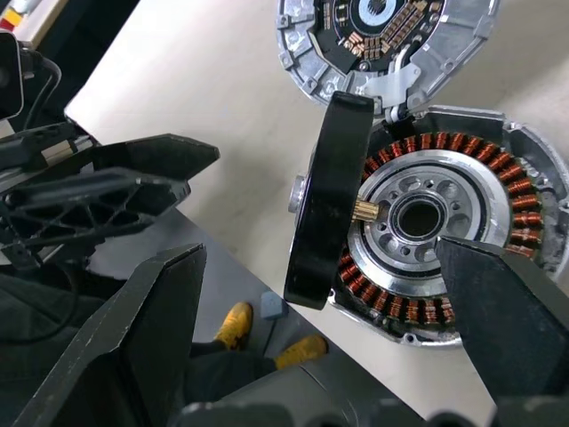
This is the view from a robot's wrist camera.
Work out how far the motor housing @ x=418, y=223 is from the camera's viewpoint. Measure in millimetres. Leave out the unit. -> 135
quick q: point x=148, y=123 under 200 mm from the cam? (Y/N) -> N.
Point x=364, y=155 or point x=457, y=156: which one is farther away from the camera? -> point x=457, y=156
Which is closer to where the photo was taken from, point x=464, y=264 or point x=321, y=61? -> point x=464, y=264
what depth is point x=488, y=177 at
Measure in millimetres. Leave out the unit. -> 125
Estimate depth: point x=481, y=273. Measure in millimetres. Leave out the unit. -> 81
